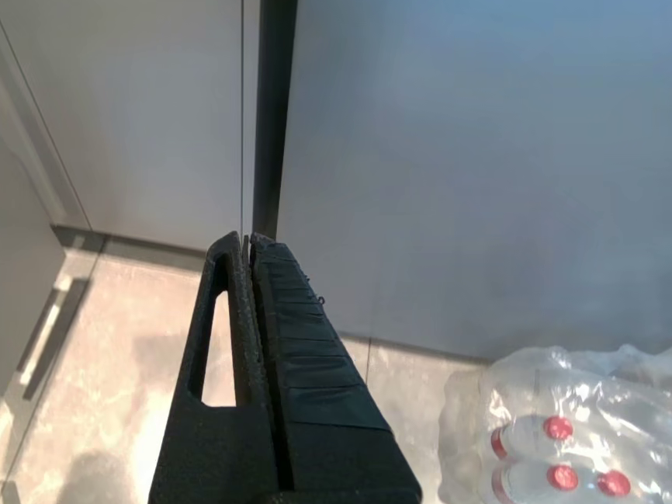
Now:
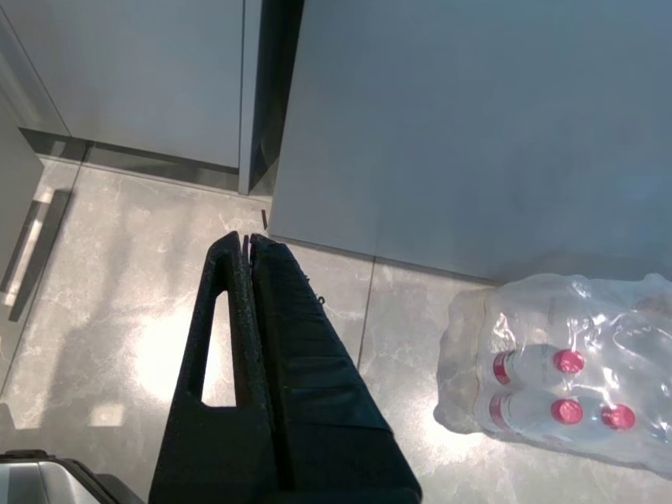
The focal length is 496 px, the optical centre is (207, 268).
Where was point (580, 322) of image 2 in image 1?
[563, 389]
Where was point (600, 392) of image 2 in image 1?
[592, 458]
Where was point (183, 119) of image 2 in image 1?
[192, 213]
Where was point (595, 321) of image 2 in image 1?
[577, 388]
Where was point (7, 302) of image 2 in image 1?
[22, 381]
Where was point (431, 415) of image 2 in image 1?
[435, 495]
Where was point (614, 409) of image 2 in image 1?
[607, 474]
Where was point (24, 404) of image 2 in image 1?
[32, 481]
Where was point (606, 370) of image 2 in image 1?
[594, 436]
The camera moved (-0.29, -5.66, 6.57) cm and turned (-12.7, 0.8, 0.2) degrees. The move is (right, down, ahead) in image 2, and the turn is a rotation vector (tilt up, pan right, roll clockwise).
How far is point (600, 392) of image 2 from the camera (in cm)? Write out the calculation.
In image 1: (592, 458)
Lens distortion: too large to triangulate
Estimated depth: about 62.0 cm
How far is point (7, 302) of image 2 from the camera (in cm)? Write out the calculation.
In image 1: (22, 381)
Lens distortion: small
With the camera's turn undone = (22, 381) rotated by (12.7, -0.8, -0.2) degrees = (19, 270)
Disparity in y = 270 - 302 = -32 px
Pixels from centre = 270 - 268 = 2 px
Depth = (focal length * move down - pixels from centre * move ahead) / disparity = (496 * (-5.66) - 2 * 6.57) / (-32) = (-2807.36 - 13.14) / (-32) = -2820.5 / (-32) = 88.1 cm
